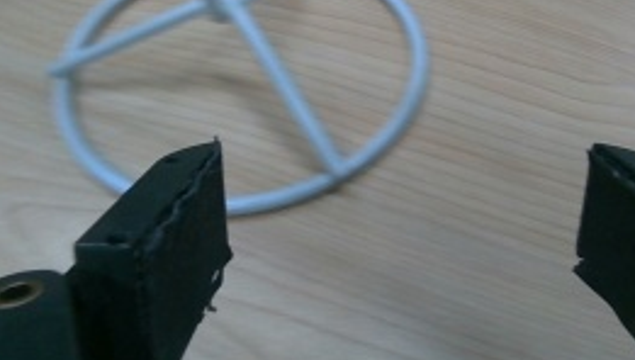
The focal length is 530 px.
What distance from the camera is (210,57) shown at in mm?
203

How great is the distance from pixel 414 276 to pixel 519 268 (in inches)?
1.18

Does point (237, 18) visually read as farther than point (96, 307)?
Yes

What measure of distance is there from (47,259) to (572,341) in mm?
149

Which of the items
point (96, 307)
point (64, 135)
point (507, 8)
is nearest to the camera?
point (96, 307)

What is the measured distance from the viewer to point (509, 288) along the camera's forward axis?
14.6 cm

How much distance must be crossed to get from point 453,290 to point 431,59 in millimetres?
90

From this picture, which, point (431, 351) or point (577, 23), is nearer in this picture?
point (431, 351)

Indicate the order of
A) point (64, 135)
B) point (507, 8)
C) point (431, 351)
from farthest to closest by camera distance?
point (507, 8), point (64, 135), point (431, 351)

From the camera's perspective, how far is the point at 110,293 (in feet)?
0.21

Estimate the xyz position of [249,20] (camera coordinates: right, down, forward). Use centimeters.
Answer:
(-2.6, -6.1, 20.2)

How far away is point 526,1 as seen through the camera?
209 millimetres

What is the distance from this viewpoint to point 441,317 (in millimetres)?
143

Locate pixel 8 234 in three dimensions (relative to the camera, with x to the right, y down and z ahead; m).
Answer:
(-0.093, 0.016, 0.167)

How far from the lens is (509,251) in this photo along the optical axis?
0.497ft

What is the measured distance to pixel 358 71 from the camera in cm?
19.3

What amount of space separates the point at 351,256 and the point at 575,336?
0.06 meters

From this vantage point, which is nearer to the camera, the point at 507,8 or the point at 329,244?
the point at 329,244

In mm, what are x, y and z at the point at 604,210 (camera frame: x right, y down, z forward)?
(50, 5, 89)

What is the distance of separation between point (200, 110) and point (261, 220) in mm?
51

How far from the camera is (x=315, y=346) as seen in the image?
141mm

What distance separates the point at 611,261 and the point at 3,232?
16.5 cm

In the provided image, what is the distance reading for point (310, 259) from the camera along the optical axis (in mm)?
155
